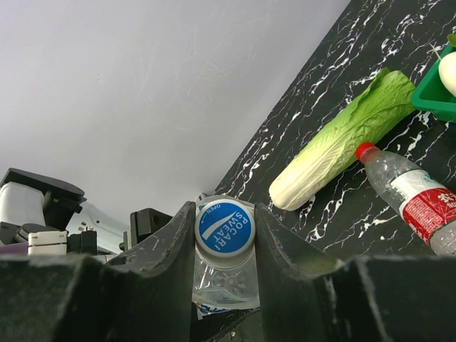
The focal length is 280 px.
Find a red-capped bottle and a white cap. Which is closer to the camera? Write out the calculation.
Red-capped bottle: pixel (423, 202), depth ≈ 31.9 cm
White cap: pixel (225, 224), depth ≈ 12.8 cm
Comparison: 12.8 < 31.9
Closer to the camera: white cap
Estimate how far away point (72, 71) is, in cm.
64.1
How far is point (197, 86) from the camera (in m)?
0.74
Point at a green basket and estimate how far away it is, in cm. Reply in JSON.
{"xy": [431, 96], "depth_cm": 38.6}
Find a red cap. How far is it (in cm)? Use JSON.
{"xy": [365, 146], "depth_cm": 43.8}
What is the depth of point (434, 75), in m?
0.38
